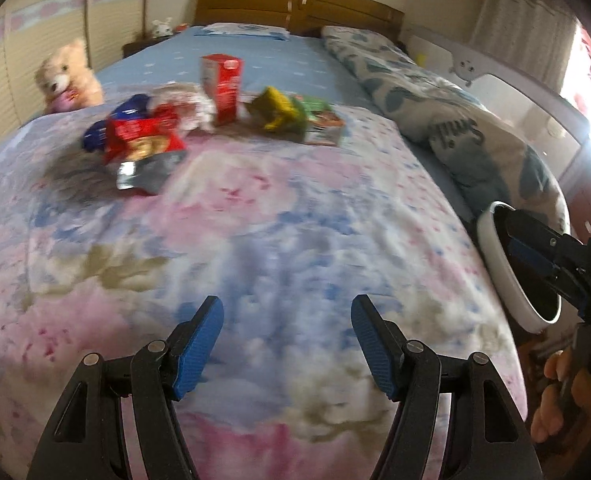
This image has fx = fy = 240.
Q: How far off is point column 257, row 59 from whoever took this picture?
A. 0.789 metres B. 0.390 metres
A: A.
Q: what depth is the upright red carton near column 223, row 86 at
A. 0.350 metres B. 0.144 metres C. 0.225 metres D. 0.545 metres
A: C.
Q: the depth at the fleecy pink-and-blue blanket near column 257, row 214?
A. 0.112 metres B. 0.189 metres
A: B.
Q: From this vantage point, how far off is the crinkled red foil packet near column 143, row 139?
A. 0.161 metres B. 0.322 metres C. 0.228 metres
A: A.
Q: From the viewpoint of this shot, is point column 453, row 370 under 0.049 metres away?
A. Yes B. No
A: B.
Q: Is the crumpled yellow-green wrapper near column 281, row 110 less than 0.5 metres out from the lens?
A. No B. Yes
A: B.
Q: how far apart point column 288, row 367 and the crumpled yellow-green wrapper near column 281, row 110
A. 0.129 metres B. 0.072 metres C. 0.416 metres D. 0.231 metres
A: D.
